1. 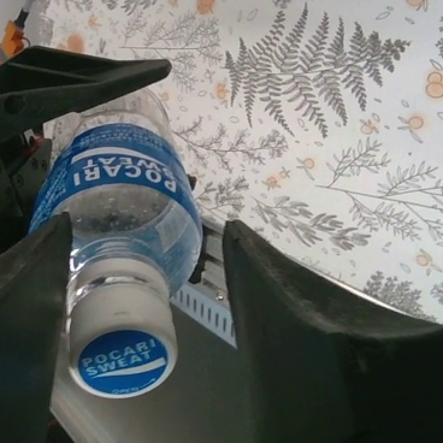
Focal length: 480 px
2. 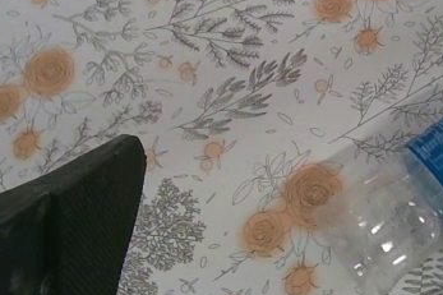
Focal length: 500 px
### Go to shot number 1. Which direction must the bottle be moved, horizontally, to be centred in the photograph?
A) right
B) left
A

